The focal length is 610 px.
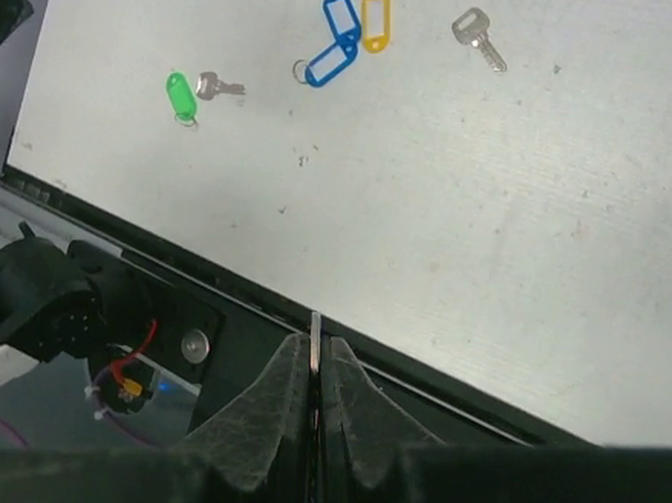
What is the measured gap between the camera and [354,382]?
0.351ft

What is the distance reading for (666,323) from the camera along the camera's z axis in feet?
1.209

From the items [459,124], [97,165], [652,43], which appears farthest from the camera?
[97,165]

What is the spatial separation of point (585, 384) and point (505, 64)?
0.222m

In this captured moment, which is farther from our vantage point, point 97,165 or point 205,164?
point 97,165

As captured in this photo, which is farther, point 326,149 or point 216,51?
point 216,51

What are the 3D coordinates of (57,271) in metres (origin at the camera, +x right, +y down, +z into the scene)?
(-0.208, 0.015, 0.445)

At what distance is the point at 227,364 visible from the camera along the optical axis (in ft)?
1.676

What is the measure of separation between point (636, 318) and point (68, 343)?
0.401 metres

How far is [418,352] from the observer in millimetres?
439

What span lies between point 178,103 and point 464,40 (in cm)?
26.3

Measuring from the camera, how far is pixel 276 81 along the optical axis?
50.5 cm

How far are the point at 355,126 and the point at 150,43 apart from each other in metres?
0.237

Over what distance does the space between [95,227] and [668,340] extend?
507 mm

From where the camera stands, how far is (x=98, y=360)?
0.575 m

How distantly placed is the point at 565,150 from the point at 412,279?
5.34 inches

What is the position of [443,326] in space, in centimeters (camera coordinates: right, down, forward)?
(7.6, 5.4, 43.2)

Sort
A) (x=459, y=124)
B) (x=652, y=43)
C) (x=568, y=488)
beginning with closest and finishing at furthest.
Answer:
1. (x=568, y=488)
2. (x=652, y=43)
3. (x=459, y=124)

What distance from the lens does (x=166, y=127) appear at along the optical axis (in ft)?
1.827

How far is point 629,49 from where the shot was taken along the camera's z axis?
1.266ft

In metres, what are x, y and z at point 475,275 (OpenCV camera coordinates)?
(0.097, 0.017, 0.423)

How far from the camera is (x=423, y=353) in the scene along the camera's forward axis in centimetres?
43.7

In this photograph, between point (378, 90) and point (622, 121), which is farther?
point (378, 90)
